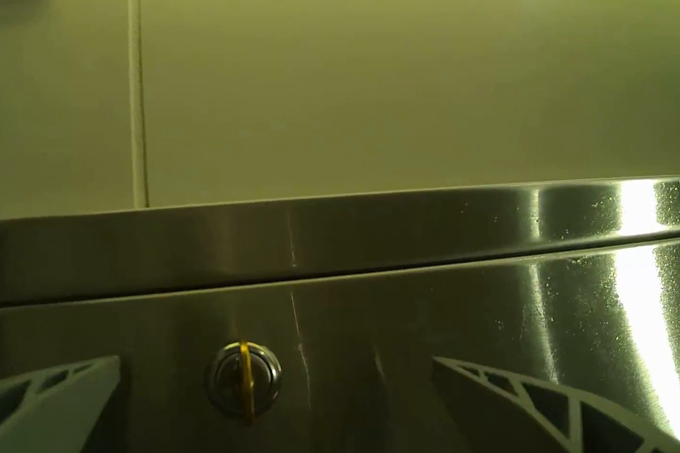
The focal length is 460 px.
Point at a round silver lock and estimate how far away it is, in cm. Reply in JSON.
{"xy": [244, 373], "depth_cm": 13.4}
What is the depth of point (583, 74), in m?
0.182
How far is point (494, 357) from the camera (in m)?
0.146
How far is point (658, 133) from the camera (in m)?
0.182
